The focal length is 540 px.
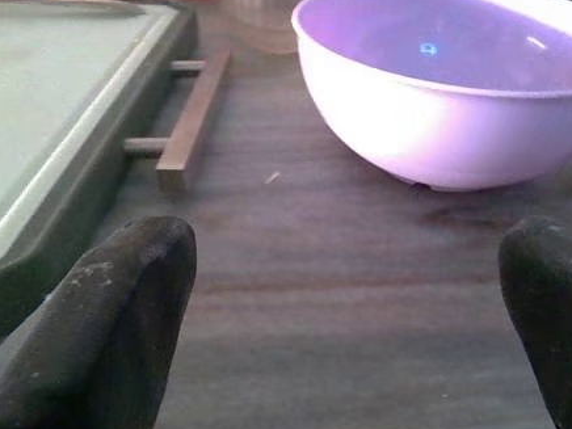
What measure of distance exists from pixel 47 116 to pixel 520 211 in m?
0.194

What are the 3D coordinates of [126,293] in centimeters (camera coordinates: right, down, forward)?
(-2.0, 1.0, 6.9)

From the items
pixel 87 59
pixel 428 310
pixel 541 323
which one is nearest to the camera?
pixel 541 323

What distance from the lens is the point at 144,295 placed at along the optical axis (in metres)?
0.074

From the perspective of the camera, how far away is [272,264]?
0.593ft

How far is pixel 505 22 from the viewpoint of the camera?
250 mm

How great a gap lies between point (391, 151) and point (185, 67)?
15.3cm

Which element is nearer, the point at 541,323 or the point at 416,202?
the point at 541,323

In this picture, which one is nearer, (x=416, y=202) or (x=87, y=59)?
(x=416, y=202)

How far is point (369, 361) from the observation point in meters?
0.150

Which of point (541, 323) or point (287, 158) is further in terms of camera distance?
point (287, 158)

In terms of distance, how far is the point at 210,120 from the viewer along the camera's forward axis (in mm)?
256

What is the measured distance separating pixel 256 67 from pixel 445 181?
6.40 inches

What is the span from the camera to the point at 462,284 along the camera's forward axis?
17.3cm

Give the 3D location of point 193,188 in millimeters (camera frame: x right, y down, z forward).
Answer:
(-37, -11, 215)

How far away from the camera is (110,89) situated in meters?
0.241

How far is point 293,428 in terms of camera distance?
0.440 feet

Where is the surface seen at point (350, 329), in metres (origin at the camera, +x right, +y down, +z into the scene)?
(0.020, 0.035, 0.158)

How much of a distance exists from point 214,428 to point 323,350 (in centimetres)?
3.7

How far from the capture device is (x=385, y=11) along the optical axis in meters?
0.257

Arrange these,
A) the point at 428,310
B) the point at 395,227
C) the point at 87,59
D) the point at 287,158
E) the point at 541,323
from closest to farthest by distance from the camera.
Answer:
1. the point at 541,323
2. the point at 428,310
3. the point at 395,227
4. the point at 287,158
5. the point at 87,59

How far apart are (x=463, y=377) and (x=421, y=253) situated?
0.167 feet
